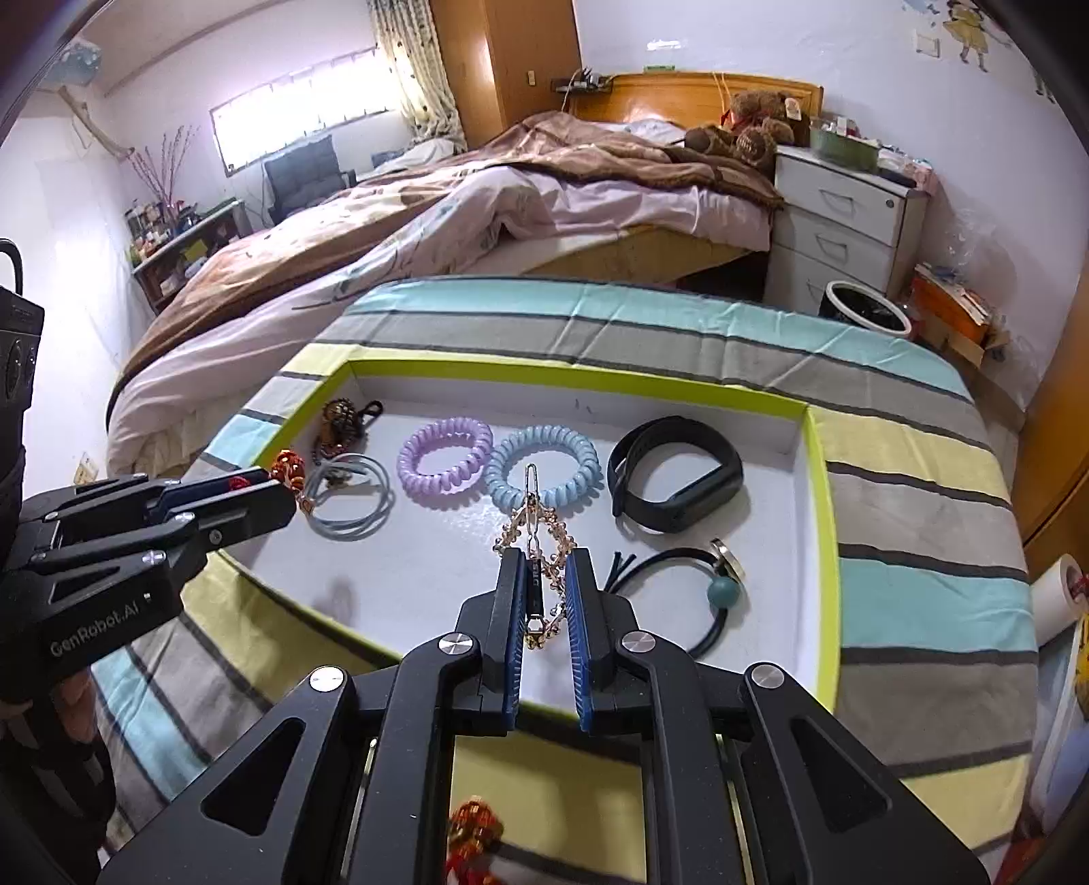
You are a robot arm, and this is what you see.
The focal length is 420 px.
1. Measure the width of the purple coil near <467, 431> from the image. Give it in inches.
It measures about 2.1 in.
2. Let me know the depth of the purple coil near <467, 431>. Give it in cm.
Depth: 22.2 cm.
